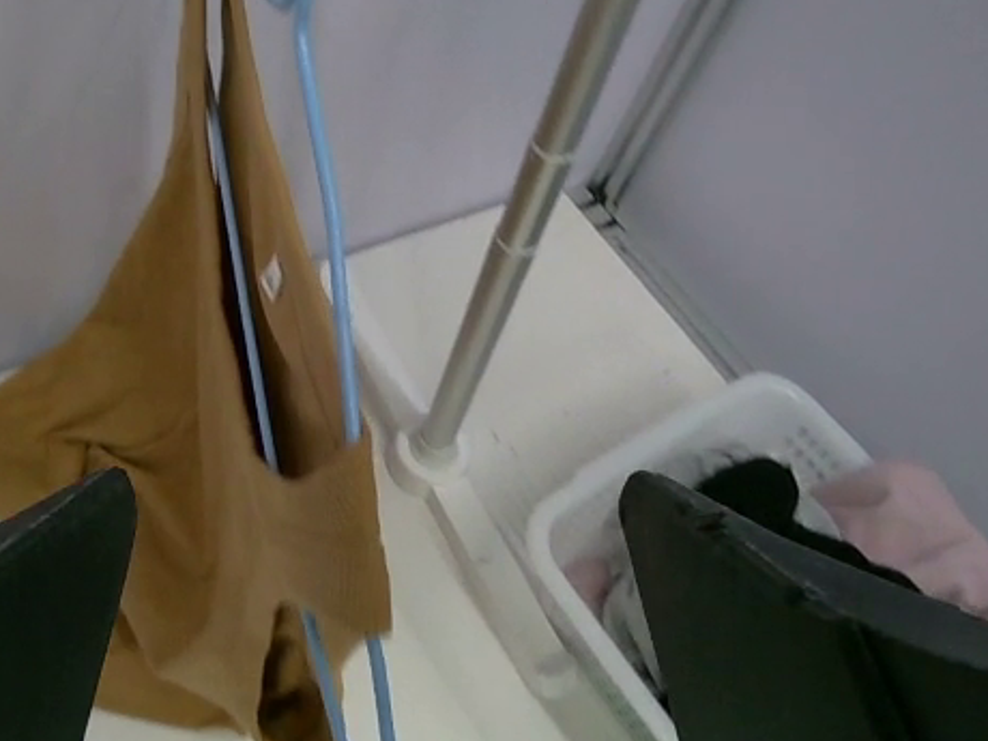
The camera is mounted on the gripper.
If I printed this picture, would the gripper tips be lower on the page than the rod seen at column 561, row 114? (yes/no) yes
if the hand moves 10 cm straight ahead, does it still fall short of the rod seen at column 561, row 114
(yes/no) yes
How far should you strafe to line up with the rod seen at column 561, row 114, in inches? right 2.7 in
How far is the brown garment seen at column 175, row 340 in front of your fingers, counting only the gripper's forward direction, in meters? 0.270 m
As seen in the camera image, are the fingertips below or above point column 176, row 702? above
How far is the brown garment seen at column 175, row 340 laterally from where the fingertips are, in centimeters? left 13.4 cm
